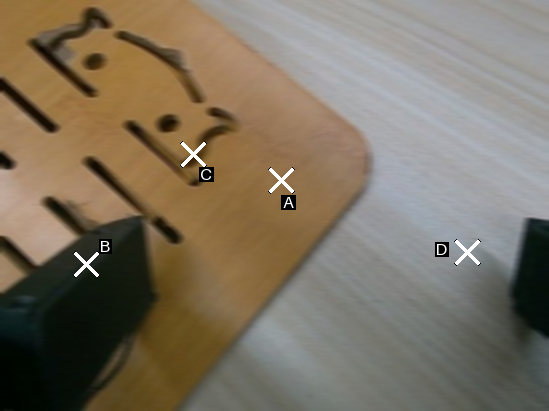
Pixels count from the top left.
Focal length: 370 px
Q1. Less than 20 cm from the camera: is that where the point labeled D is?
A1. Yes

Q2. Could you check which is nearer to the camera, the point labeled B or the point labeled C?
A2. The point labeled B

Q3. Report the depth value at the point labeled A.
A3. About 10.4 cm

